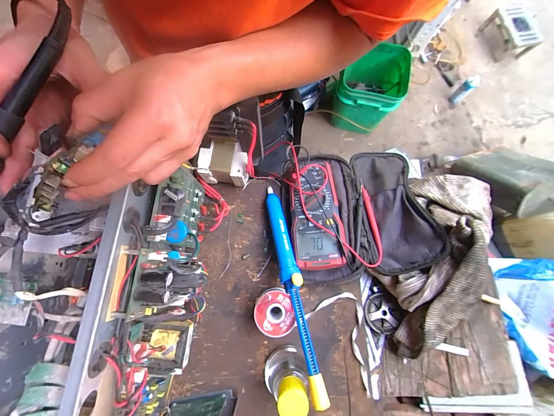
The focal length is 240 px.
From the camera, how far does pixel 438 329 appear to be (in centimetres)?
35.8

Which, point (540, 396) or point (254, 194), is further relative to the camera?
point (540, 396)

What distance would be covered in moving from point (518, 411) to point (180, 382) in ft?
3.129

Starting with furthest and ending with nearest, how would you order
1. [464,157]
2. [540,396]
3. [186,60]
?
[464,157] → [540,396] → [186,60]

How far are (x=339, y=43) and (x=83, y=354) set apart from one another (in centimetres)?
40.6

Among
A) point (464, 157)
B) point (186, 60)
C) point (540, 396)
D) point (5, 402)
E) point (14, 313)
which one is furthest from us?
point (464, 157)

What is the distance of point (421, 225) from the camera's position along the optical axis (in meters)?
0.387

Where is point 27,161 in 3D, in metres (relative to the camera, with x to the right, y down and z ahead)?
(-0.214, -0.040, 0.209)

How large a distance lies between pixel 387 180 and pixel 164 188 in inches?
14.89

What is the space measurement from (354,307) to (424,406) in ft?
2.070

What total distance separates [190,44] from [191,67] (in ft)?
0.330

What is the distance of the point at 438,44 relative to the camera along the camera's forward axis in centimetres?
160.2

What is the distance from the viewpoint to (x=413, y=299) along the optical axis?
0.368 meters

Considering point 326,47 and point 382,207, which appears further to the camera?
point 382,207

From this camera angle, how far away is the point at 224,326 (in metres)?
0.412

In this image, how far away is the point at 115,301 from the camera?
0.250 metres

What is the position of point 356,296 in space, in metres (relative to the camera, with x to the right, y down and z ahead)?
(0.138, 0.153, 0.424)

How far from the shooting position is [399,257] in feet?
1.284

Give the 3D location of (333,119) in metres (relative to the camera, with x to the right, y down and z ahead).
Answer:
(0.333, -0.517, 1.431)

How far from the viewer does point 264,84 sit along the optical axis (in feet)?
0.861

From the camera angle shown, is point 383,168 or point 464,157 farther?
point 464,157

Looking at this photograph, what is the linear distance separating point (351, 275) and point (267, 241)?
156mm

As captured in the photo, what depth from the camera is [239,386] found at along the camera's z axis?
399mm
